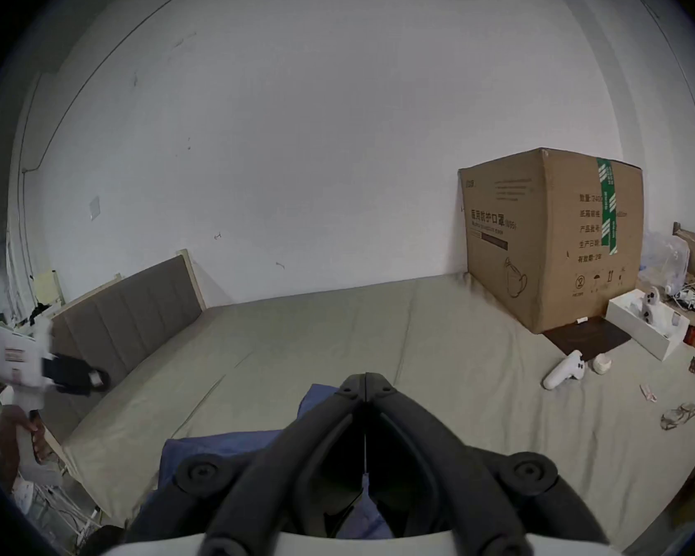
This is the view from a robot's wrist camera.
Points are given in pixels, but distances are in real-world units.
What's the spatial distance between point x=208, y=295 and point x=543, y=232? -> approximately 159.8 centimetres
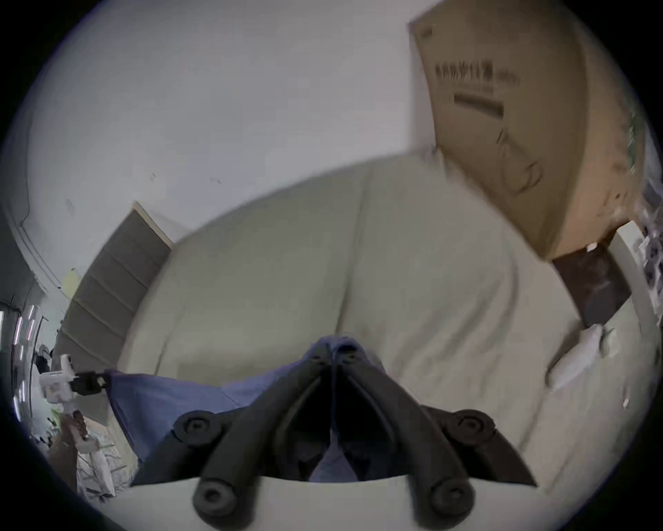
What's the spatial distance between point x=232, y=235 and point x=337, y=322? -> approximately 57.7 centimetres
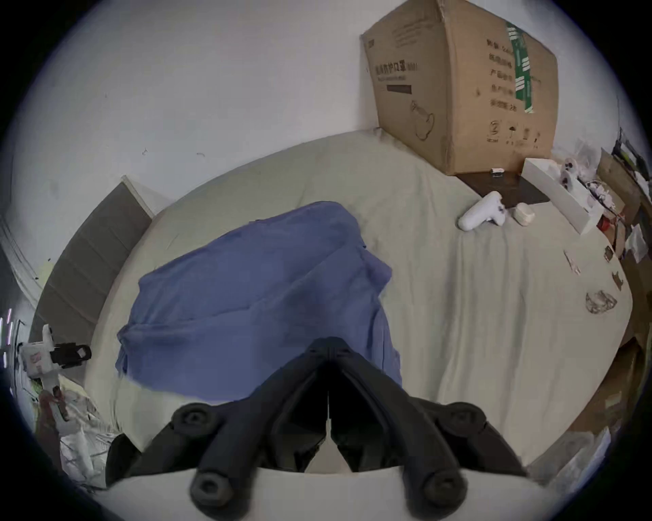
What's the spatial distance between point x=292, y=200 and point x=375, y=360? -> approximately 39.3 centimetres
